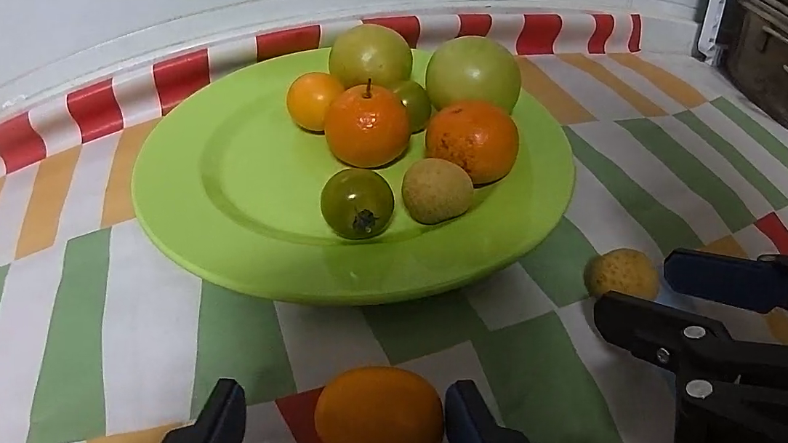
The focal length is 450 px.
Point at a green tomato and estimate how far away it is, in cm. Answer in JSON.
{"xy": [355, 199], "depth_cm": 16.3}
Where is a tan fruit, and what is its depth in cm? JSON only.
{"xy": [436, 189], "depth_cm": 16.8}
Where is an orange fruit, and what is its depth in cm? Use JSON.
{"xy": [376, 416], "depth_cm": 11.0}
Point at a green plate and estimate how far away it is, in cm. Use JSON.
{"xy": [226, 180], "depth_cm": 21.0}
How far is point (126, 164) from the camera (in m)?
0.241
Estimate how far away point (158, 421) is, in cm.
13.4
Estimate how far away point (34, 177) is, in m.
0.247
